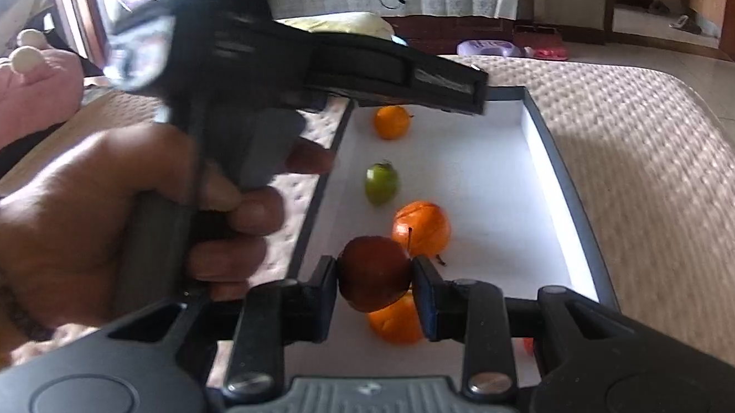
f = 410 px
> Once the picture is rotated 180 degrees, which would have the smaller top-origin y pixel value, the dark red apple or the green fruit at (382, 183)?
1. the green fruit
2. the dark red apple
2
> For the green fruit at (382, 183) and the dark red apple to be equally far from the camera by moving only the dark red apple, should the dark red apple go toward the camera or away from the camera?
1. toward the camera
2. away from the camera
2
